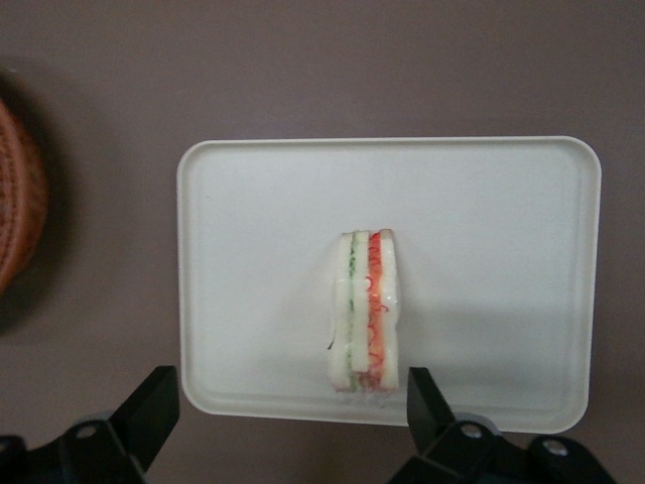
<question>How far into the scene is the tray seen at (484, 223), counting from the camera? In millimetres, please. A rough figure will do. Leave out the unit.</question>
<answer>353</answer>
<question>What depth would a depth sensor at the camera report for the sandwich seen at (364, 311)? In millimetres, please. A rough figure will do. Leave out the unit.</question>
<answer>307</answer>
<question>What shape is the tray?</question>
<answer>The tray is a rectangle with rounded corners.</answer>
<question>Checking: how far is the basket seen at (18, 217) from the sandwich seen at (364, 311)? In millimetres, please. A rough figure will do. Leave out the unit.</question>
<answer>312</answer>
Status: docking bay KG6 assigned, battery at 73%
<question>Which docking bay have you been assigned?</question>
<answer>Docking bay KG6</answer>
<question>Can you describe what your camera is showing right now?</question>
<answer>A wedge of layered sandwich lies on a white tray on a brownish-grey surface, with part of a round reddish-brown woven object at the left and two black gripper fingers at the bottom.</answer>
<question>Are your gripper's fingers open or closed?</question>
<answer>Open, spread apart</answer>
